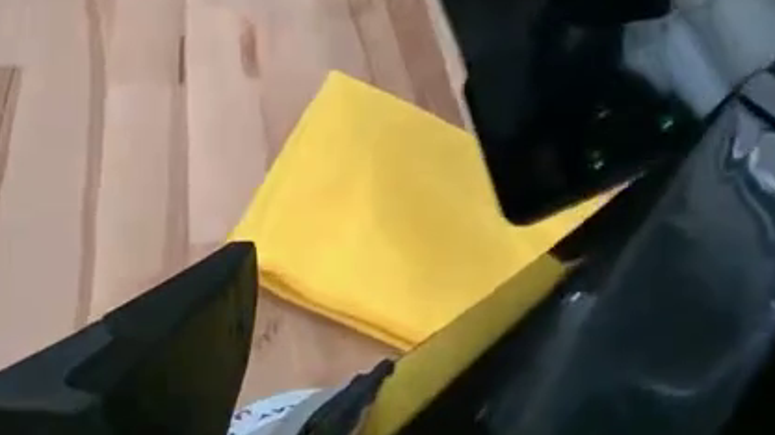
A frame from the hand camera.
The microfiber cloth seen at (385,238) is located 8.5 in from the end effector's fingertips.
